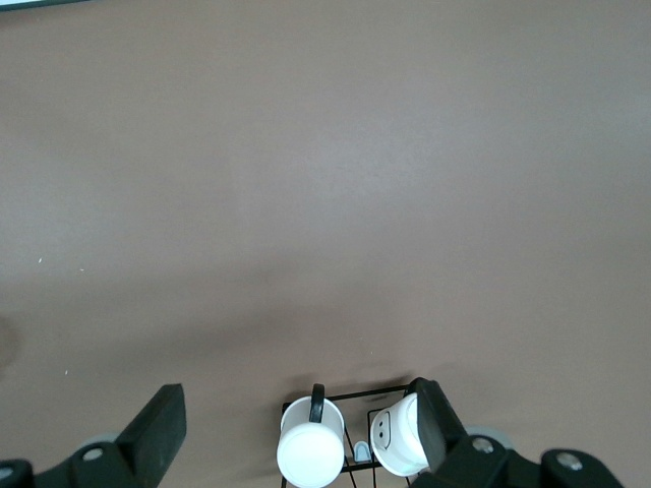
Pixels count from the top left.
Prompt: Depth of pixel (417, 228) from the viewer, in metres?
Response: 0.626

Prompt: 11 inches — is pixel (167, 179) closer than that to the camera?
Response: nope

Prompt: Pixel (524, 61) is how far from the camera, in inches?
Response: 23.6

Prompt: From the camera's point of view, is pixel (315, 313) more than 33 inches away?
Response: nope

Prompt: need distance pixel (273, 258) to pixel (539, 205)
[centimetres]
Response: 43.5

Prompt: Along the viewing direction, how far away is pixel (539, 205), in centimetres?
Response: 62.7

